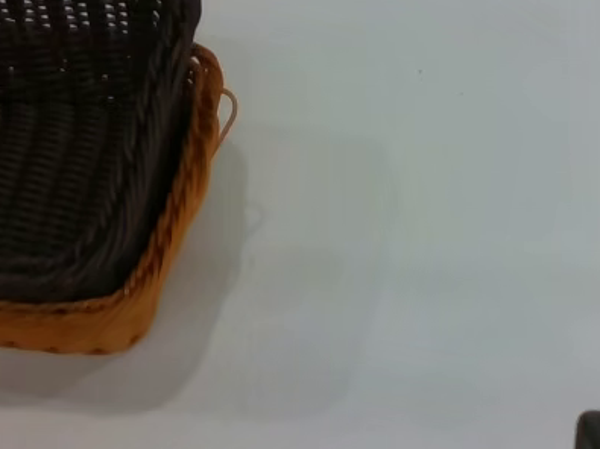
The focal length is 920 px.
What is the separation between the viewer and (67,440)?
51.7 cm

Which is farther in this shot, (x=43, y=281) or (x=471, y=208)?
(x=471, y=208)

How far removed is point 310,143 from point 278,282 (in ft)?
0.366

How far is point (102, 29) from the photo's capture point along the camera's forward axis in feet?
1.789

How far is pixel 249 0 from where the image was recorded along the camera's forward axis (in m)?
0.710

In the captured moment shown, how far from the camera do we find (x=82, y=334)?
475 mm

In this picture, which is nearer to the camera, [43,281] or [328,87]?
[43,281]

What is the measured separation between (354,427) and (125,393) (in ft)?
0.430

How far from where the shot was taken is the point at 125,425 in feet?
1.702

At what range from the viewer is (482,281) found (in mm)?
552

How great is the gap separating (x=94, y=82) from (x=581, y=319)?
0.327 meters

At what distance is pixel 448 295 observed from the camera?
0.548 m

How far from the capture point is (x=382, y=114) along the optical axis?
2.081 feet

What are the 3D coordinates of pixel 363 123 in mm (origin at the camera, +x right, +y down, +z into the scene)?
(44, -69, 631)

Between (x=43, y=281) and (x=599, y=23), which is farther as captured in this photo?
(x=599, y=23)

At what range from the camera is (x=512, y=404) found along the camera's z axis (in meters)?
0.506

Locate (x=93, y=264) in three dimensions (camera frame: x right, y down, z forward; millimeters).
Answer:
(-91, 18, 414)

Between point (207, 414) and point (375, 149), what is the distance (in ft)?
0.693

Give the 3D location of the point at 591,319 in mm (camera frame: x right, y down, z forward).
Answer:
(170, 56, 532)

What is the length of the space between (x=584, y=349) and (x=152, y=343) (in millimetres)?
249

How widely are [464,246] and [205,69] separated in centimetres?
18.9
